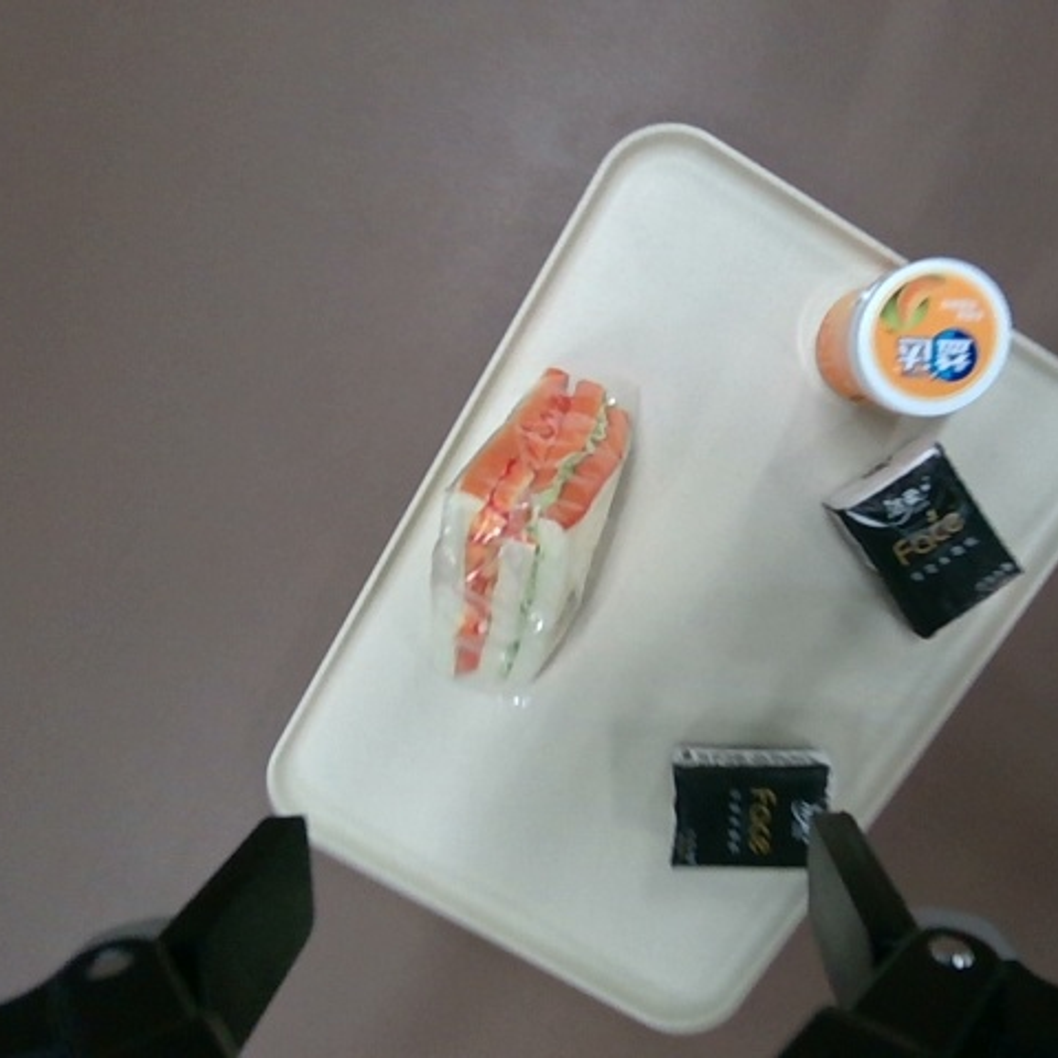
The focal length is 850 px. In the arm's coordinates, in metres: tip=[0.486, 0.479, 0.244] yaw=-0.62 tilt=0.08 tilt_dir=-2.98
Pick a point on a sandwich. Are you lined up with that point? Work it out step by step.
Sandwich: at (532, 532)
Spot straight below the gripper: (630, 548)
Offset right in the picture ≈ -0.029 m
Offset up in the picture ≈ 0.026 m
Picture right, in the arm's axes = (cos(yaw), sin(yaw)) = (cos(-0.62), sin(-0.62)) = (0.814, -0.581)
Picture up, in the arm's axes = (-sin(yaw), cos(yaw)) = (0.581, 0.814)
Move = offset right · picture right + offset up · picture up = -0.029 · (0.814, -0.581) + 0.026 · (0.581, 0.814) = (-0.009, 0.038) m
Goal = tip + move = (0.486, 0.479) + (-0.009, 0.038) = (0.477, 0.517) m
Length of the move = √((-0.009)² + 0.038²) = 0.039 m
Lined up (within 0.02 m)? 0.039 ≥ 0.02, so no
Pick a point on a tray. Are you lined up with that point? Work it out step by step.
Tray: at (666, 673)
Spot straight below the gripper: (630, 548)
Offset right in the picture ≈ 0.017 m
Offset up in the picture ≈ -0.062 m
Picture right, in the arm's axes = (cos(yaw), sin(yaw)) = (cos(-0.62), sin(-0.62)) = (0.814, -0.581)
Picture up, in the arm's axes = (-sin(yaw), cos(yaw)) = (0.581, 0.814)
Move = offset right · picture right + offset up · picture up = 0.017 · (0.814, -0.581) + (-0.062) · (0.581, 0.814) = (-0.022, -0.060) m
Goal = tip + move = (0.486, 0.479) + (-0.022, -0.060) = (0.464, 0.419) m
Length of the move = √((-0.022)² + (-0.060)²) = 0.064 m
Lined up (within 0.02 m)? 0.064 ≥ 0.02, so no
